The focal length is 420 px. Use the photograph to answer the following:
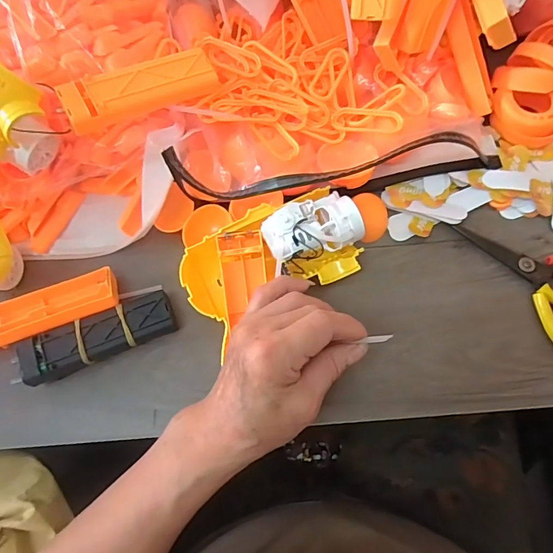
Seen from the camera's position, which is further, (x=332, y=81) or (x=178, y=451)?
(x=332, y=81)

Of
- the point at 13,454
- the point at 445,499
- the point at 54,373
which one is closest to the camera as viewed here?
the point at 54,373

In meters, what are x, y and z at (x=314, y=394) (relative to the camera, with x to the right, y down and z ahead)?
(0.022, 0.066, 0.236)

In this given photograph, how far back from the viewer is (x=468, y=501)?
387 millimetres

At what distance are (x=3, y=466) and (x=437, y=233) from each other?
1.290ft

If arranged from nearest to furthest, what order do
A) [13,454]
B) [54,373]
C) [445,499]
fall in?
[54,373] < [13,454] < [445,499]

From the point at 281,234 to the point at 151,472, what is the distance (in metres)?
0.175

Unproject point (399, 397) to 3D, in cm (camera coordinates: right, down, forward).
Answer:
(9.0, 8.9, 30.6)

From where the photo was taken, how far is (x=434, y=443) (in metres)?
0.419

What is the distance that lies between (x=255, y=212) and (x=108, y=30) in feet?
0.568

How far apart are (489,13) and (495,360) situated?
24.3 cm

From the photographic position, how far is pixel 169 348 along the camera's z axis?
0.317 metres

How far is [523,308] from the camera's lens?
322 millimetres

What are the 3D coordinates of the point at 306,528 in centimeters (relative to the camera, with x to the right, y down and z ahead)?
(2.3, 19.4, 32.1)

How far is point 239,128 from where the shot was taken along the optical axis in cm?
33.2

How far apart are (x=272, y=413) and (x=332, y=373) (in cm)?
4.6

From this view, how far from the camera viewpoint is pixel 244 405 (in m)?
0.228

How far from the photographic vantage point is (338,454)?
0.492 metres

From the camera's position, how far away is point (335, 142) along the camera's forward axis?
1.080 ft

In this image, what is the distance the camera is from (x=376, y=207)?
347 mm

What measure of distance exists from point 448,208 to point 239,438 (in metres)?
0.243

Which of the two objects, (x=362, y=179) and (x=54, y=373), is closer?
(x=54, y=373)

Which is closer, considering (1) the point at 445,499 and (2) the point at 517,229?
(2) the point at 517,229
